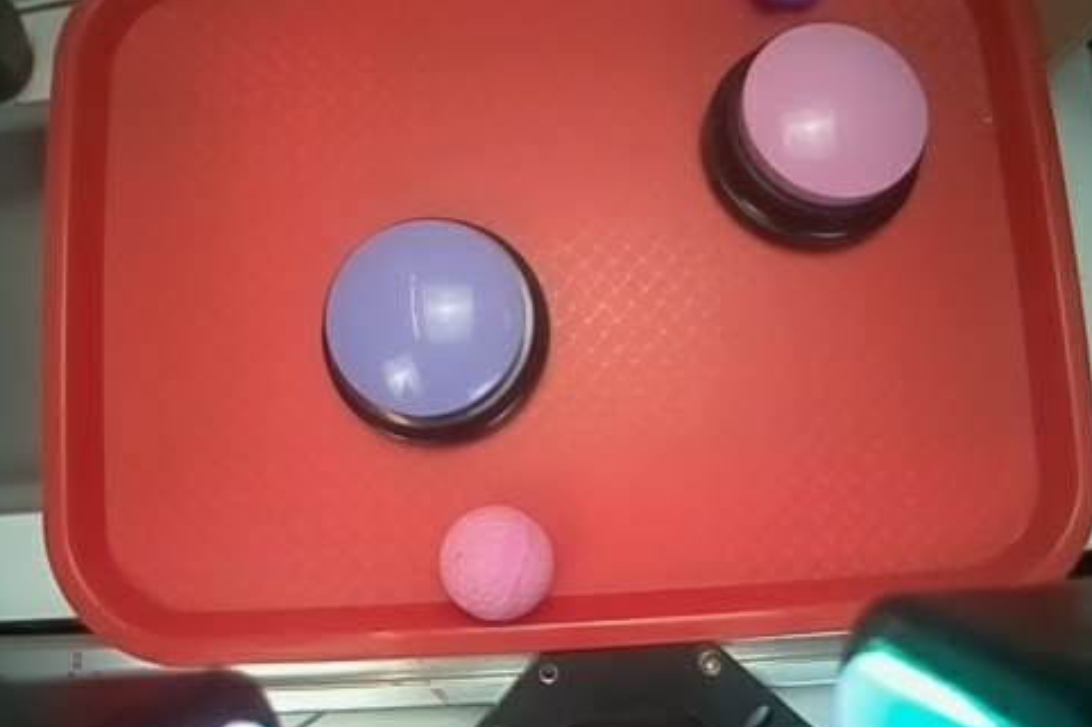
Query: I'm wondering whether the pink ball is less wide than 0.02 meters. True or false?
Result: False.
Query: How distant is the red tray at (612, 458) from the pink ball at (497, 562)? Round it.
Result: The vector from the pink ball to the red tray has a length of 0.07 meters.
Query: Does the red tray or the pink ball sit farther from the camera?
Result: Of the red tray and the pink ball, the camera is farther from the red tray.
